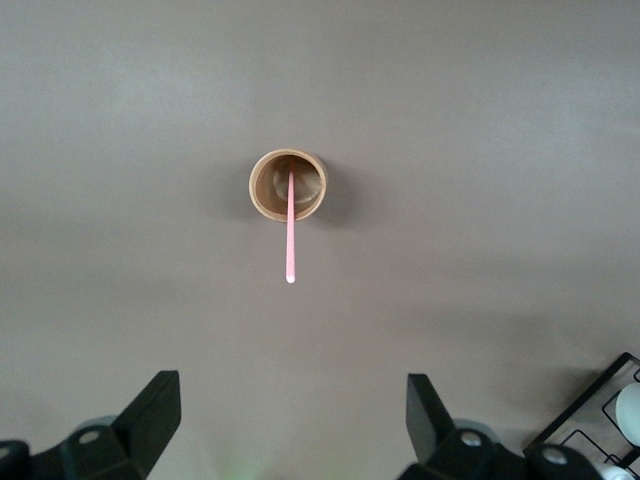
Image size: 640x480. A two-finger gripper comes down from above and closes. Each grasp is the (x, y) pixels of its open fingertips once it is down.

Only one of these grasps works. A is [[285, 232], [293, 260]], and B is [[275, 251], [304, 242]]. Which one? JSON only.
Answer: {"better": "B", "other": "finger_hits_object"}

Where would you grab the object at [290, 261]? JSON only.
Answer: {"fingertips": [[279, 248], [302, 243]]}

